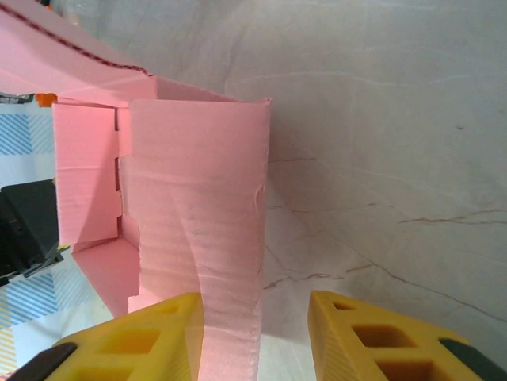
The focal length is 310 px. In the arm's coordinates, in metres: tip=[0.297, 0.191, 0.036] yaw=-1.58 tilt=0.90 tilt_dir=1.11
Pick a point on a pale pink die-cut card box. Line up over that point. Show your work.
Pale pink die-cut card box: pixel (162, 158)
Where the gripper would land: (254, 309)
Error right in the picture ≈ -0.012 m
Error up in the picture ≈ 0.045 m
Picture right, in the arm's axes = (cos(yaw), sin(yaw)) = (cos(-1.58), sin(-1.58)) = (-0.009, -1.000)
Picture up, in the arm's axes = (-sin(yaw), cos(yaw)) = (1.000, -0.009)
Move = error right * picture right + error up * picture up = -0.012 * (-0.009, -1.000) + 0.045 * (1.000, -0.009) = (0.045, 0.012) m
Goal = tip + move = (0.297, 0.191) + (0.045, 0.012) = (0.342, 0.203) m
Distance to move = sqrt(0.045^2 + 0.012^2) = 0.047 m
Lined up before moving (within 0.02 m)? 0.047 >= 0.02, so no
